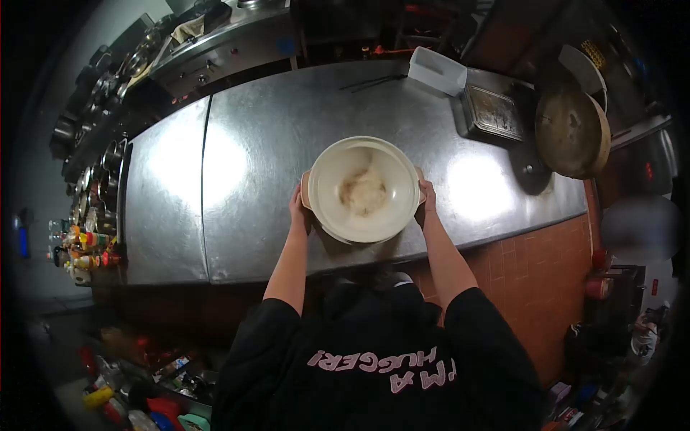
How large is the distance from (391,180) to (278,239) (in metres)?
0.364

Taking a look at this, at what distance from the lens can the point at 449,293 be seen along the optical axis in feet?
1.256

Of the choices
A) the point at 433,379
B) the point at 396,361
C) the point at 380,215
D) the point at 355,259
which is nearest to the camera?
the point at 433,379

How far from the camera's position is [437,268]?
0.445 m

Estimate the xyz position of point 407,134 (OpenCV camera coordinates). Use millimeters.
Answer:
(201, -323, 696)

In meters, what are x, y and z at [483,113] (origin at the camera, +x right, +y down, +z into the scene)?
(0.503, -0.427, 0.631)

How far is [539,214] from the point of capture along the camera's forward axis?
66.5 centimetres

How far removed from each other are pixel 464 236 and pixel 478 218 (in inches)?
3.04

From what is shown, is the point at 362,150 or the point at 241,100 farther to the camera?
the point at 241,100

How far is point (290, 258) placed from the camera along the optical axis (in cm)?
49.0

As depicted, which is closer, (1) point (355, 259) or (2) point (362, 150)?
(2) point (362, 150)

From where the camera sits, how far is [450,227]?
26.10 inches

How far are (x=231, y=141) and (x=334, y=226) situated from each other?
50.4 centimetres

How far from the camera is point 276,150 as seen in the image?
66.3 centimetres

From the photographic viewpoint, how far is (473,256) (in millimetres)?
1586

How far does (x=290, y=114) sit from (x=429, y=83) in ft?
1.832

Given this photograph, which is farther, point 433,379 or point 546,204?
point 546,204

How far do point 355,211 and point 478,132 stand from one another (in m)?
0.577

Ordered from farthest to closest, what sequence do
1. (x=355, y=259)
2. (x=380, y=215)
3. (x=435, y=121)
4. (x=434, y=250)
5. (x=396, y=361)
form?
1. (x=435, y=121)
2. (x=355, y=259)
3. (x=380, y=215)
4. (x=434, y=250)
5. (x=396, y=361)

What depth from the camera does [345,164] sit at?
565mm

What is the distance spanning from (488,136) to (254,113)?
87.9 cm

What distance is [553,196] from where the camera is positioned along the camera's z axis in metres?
0.669

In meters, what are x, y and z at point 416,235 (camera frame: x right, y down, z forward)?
(0.205, 0.023, 0.650)
